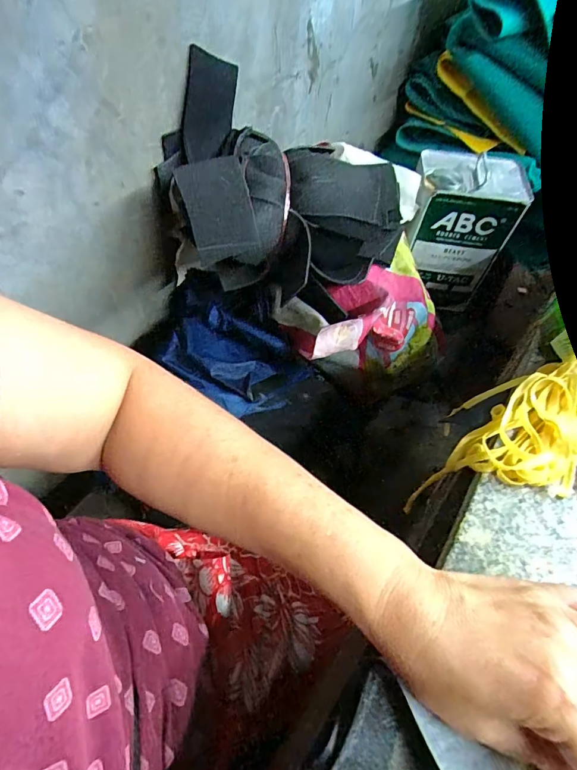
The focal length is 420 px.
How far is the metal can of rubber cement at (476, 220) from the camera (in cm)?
69.6
